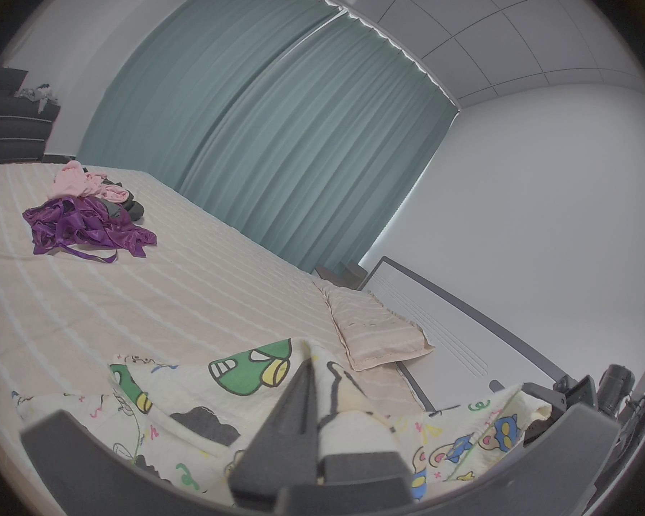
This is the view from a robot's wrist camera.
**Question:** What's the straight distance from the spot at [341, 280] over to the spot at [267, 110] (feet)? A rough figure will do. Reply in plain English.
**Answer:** Straight line: 5ft.

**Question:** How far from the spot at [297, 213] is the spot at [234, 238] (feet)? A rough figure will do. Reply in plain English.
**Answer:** That's roughly 2ft.

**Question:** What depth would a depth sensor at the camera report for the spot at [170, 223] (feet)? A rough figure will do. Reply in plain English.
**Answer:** Its depth is about 2ft.

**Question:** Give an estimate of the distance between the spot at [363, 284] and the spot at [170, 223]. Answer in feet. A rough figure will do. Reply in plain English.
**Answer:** roughly 5ft

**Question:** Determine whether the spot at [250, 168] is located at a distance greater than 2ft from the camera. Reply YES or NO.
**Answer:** YES

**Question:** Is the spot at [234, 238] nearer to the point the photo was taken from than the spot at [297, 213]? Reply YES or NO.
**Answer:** YES

